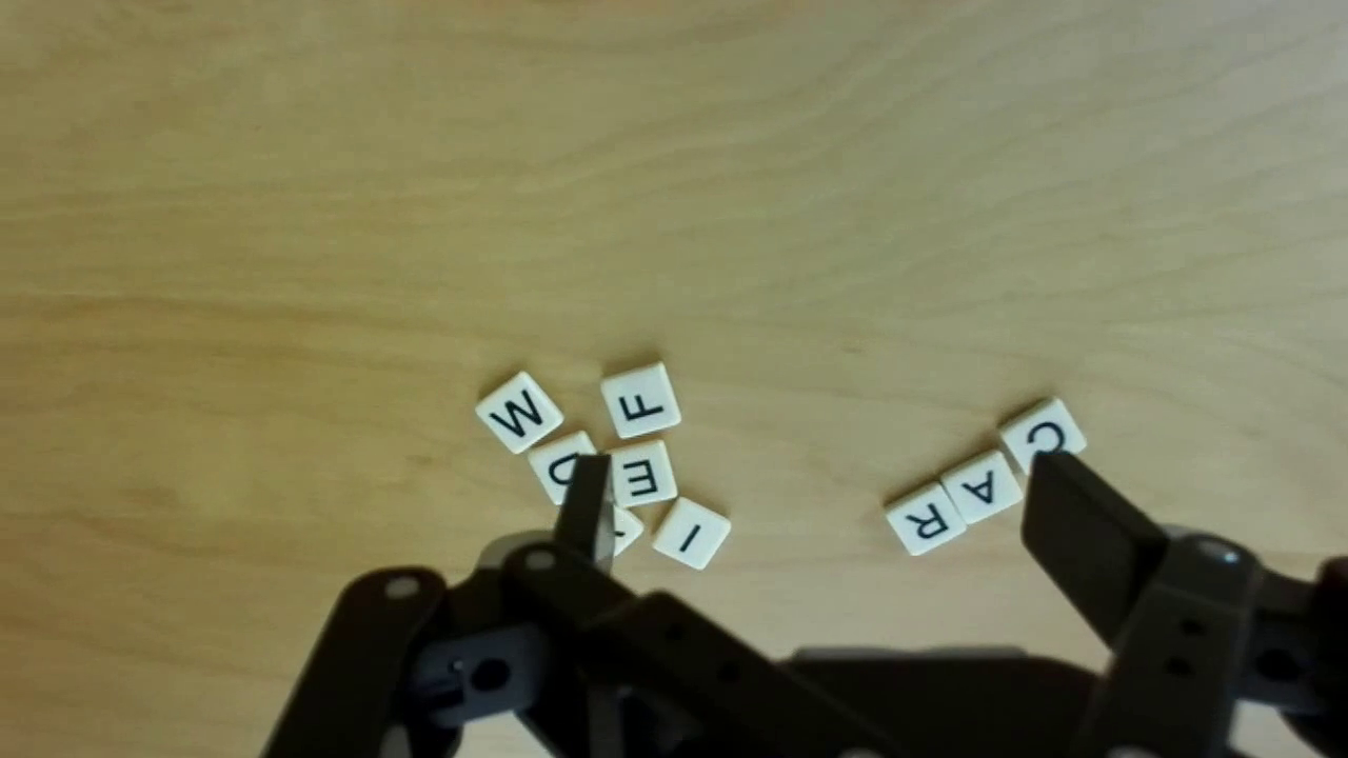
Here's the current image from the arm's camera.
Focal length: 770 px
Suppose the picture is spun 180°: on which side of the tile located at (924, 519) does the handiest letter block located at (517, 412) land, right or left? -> right
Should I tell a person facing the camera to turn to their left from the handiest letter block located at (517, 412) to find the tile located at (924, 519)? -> yes
